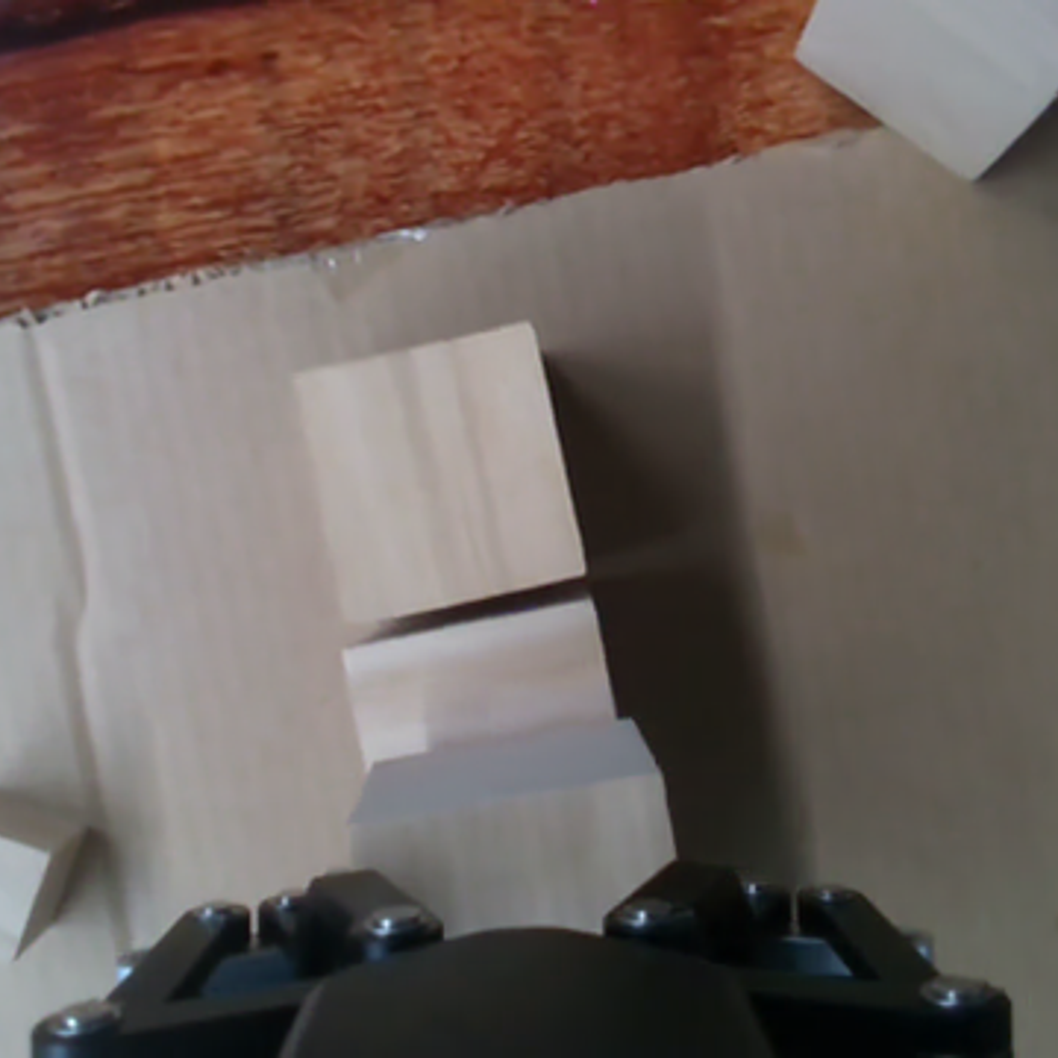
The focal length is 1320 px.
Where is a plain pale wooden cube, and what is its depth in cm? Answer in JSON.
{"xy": [489, 677], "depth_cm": 30.9}
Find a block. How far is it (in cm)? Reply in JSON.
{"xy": [430, 427], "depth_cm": 30.8}
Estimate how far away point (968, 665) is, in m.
0.37
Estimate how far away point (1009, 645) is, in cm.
37.0
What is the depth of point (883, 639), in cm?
37.0
